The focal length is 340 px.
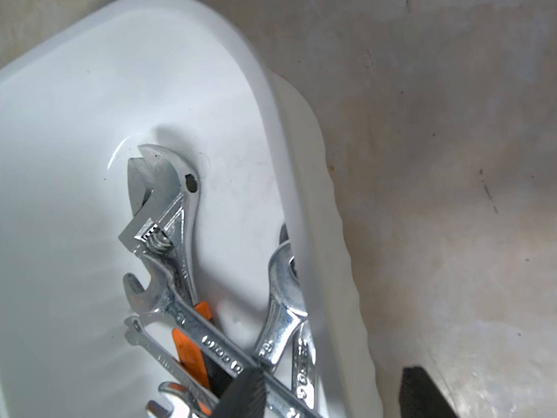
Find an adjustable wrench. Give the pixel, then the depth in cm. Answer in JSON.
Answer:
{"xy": [164, 206], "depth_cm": 18.5}

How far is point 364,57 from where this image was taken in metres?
0.14

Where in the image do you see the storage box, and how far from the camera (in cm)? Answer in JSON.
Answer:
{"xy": [43, 149], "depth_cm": 18.0}

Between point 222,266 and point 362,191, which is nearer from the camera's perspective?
point 362,191

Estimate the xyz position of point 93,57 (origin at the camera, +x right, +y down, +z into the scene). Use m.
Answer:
(-0.071, -0.056, 0.139)

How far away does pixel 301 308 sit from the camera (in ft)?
0.51

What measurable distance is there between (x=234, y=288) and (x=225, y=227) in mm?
31

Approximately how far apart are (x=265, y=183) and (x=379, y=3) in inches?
3.53

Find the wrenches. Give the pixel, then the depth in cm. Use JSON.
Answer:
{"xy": [221, 348], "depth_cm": 17.2}

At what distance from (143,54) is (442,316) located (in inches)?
6.33

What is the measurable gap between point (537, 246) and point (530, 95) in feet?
0.18

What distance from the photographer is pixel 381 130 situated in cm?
14.2

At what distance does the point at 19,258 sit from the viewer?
0.18m

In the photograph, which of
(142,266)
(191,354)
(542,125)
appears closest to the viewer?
(542,125)

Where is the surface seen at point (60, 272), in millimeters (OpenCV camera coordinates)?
(-112, 30, 190)

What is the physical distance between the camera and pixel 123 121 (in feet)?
0.63

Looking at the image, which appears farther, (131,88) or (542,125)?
(131,88)

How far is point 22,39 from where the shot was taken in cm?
23.6

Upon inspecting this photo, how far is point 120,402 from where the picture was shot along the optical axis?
0.20 metres

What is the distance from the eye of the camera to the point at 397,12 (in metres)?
0.13
